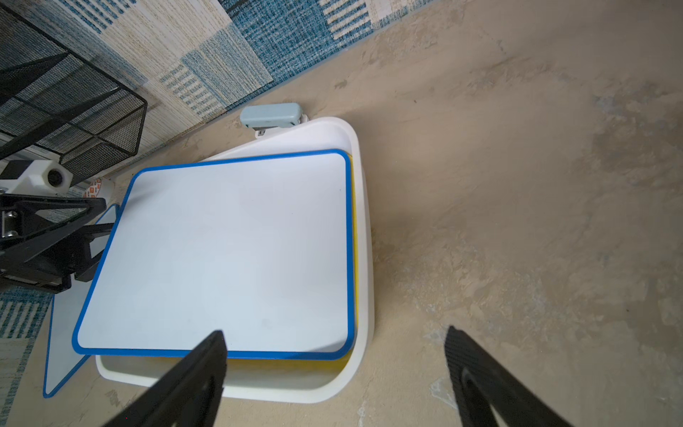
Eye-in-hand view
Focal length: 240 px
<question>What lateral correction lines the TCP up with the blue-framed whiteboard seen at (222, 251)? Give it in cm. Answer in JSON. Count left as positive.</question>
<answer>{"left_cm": 12.0}</answer>
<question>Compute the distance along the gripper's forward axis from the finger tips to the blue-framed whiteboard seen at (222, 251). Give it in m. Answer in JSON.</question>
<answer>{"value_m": 0.139}</answer>
